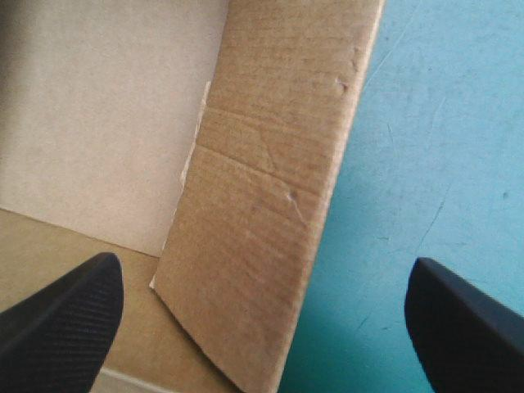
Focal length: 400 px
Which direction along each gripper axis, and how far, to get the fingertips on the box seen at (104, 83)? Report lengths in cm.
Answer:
Left: 10.1 cm, up: 3.8 cm and forward: 15.9 cm
